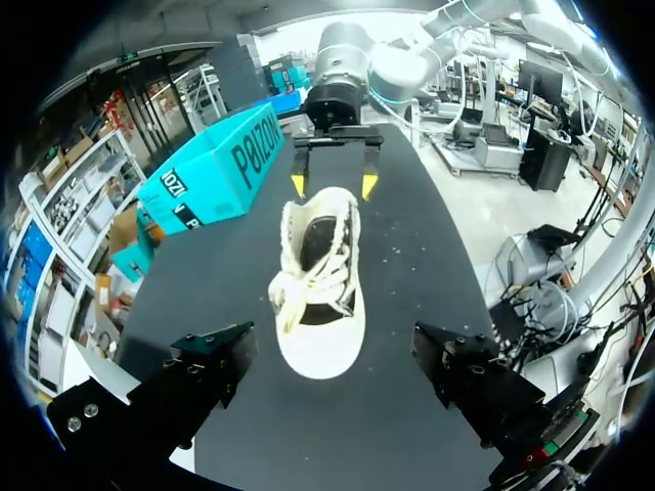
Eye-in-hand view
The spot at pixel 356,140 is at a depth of 28.9 cm.
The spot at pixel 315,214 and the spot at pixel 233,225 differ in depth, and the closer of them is the spot at pixel 315,214.
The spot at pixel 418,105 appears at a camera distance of 102.3 cm.
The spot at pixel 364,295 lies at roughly 26.1 cm from the camera.
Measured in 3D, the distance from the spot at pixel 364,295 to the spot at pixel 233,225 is 30.6 cm.
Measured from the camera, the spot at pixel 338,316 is 19.4 cm away.
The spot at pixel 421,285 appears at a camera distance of 25.3 cm.
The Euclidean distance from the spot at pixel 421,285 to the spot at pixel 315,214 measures 15.8 cm.
